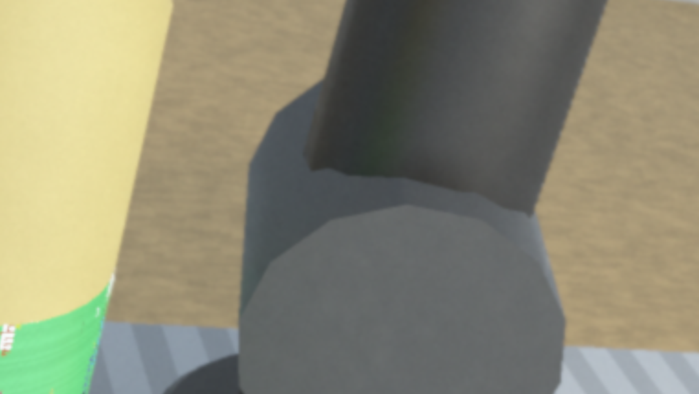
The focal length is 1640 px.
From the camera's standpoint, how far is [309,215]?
515mm

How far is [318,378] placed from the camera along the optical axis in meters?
0.526

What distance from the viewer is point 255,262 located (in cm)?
52.8

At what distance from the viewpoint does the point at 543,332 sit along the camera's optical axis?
20.51 inches

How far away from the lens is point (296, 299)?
0.513 meters

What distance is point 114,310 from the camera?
2.173m

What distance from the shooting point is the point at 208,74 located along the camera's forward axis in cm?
295.4

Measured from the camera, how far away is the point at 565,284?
101.02 inches

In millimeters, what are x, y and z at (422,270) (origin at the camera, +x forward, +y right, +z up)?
(509, 23, -23)

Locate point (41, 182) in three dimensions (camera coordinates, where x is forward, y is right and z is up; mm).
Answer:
(395, -74, 4)

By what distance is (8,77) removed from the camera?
377 millimetres

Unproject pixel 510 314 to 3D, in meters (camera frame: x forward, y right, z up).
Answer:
(0.517, 0.051, -0.037)
